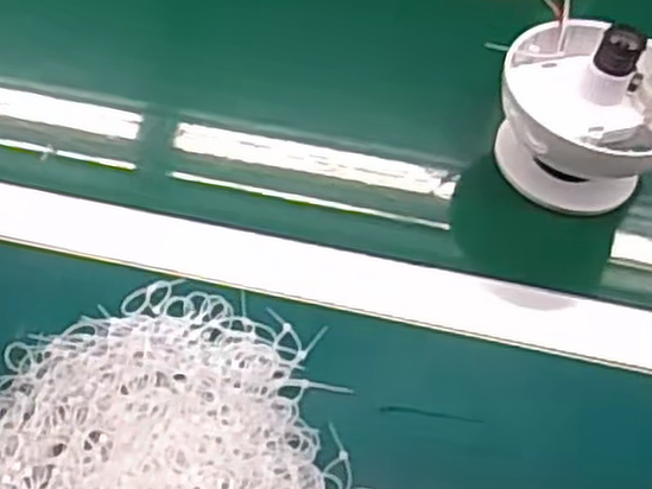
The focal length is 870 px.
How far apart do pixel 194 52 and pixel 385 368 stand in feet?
2.40

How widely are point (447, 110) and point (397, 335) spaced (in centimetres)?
53.0

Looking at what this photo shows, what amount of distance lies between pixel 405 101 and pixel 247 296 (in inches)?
22.30

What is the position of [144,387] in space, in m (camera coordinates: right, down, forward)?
(-0.095, 0.075, 0.456)

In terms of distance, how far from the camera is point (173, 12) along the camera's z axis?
111.0cm

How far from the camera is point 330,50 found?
107.0 cm

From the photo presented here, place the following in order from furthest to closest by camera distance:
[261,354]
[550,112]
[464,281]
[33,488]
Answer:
[464,281] → [550,112] → [261,354] → [33,488]

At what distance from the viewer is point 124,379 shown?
46.2 cm

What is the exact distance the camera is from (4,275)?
52.7 cm

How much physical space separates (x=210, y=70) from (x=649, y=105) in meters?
0.69

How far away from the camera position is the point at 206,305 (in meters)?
0.51

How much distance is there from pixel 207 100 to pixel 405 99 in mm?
274

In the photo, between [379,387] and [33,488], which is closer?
[33,488]

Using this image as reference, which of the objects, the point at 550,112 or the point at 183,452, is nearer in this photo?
the point at 183,452

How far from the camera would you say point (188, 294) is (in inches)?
20.28

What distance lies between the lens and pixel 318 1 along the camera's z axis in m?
1.05

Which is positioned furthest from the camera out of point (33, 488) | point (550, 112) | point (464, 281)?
point (464, 281)

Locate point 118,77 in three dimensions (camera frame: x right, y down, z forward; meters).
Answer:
(-0.284, -0.228, 1.155)

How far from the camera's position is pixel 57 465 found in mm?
431

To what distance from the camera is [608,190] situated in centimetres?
58.4

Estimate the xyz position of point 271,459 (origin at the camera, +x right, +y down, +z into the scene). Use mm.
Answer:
(-28, 107, 447)

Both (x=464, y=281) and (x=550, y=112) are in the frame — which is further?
(x=464, y=281)

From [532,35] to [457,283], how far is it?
19.7 cm
